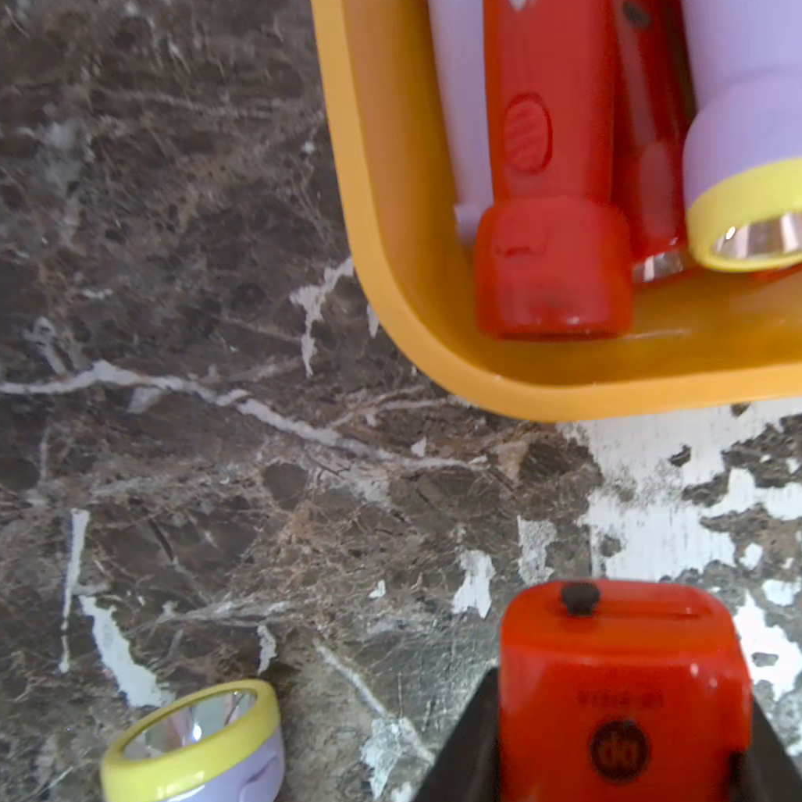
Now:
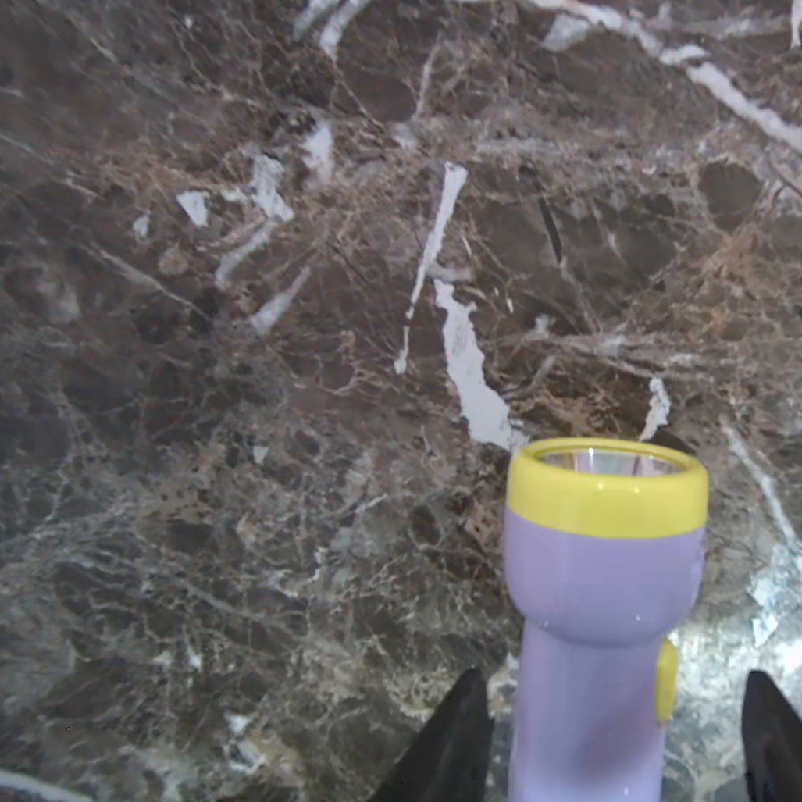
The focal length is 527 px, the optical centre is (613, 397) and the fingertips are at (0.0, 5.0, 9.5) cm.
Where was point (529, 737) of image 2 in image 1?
out of view
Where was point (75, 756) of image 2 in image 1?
out of view
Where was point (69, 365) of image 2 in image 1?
out of view
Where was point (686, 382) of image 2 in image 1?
[283, 622]
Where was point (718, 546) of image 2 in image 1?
[332, 733]
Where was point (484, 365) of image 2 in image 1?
[130, 649]
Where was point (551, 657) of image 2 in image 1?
out of view
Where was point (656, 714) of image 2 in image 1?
out of view
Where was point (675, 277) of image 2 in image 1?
[259, 551]
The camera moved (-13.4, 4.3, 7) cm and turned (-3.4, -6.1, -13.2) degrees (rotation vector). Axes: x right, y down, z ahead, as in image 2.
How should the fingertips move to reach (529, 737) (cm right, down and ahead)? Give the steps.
Same point in image 1: out of view, so can't triangulate
Estimated depth: about 11.0 cm
Right of the camera: about -1.7 cm
Down from the camera: about 6.7 cm
Offset = (right, down, depth) - fingertips = (-1.7, 6.7, 11.0) - (0.0, 5.0, 9.5) = (-1.7, 1.7, 1.5) cm
Is that point where the fingertips would close? no
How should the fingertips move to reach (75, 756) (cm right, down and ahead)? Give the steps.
Same point in image 1: out of view, so can't triangulate
Estimated depth: about 15.7 cm
Right of the camera: about -16.1 cm
Down from the camera: about 10.1 cm
Offset = (right, down, depth) - fingertips = (-16.1, 10.1, 15.7) - (0.0, 5.0, 9.5) = (-16.1, 5.1, 6.2) cm
Is that point where the fingertips would close? no
